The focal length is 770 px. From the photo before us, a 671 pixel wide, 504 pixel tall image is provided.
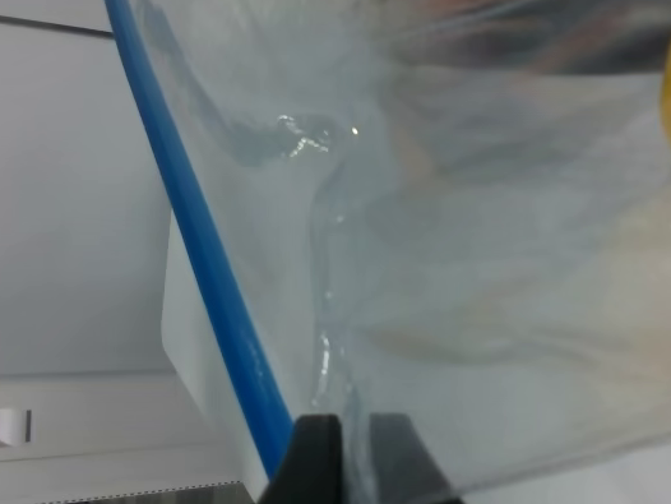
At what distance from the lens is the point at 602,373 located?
0.954 ft

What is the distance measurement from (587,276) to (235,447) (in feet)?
1.547

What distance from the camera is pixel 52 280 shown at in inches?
33.84

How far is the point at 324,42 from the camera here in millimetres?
406

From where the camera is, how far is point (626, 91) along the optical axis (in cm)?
30.5

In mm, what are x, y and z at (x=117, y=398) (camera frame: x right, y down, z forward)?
(-281, 190, 988)

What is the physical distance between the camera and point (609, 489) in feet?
1.012

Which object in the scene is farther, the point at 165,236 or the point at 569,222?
the point at 165,236

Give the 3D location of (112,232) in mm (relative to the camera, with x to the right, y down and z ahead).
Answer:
(-249, -21, 858)

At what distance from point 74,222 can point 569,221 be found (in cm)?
64.0

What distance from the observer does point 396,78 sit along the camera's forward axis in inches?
14.90

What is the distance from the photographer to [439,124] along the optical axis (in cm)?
35.7

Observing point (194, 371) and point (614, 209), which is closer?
point (614, 209)

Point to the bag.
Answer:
(494, 258)

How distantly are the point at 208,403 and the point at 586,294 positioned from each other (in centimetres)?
54.6

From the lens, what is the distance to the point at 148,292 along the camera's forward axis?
0.918 m

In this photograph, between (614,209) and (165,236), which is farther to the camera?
(165,236)
